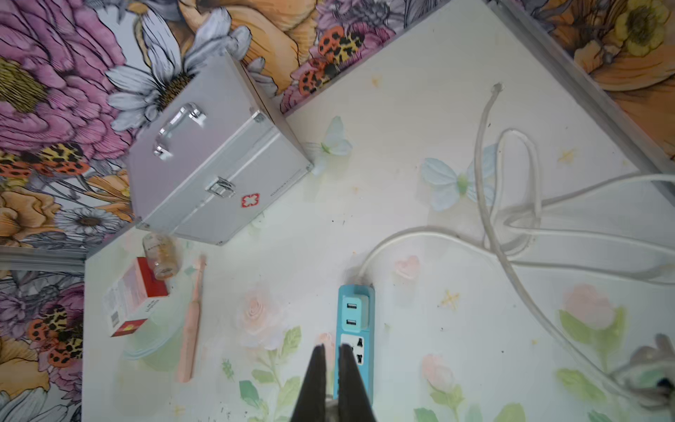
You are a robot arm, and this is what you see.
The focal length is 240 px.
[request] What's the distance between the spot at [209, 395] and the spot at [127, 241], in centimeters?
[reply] Roughly 45.9 cm
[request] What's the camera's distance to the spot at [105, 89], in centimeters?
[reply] Roughly 37.8 cm
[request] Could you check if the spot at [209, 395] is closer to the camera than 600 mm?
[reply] Yep
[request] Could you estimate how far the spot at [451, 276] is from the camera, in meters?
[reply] Roughly 0.335 m
